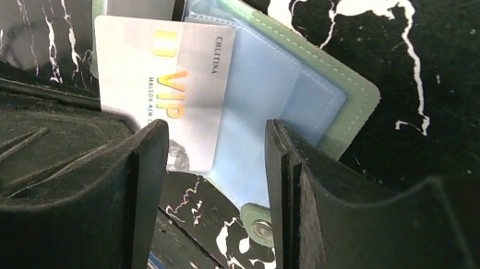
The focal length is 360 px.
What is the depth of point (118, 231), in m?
0.08
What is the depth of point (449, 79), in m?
0.11
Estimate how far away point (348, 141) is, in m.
0.14
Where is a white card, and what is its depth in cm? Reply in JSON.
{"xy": [166, 91], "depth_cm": 15.9}
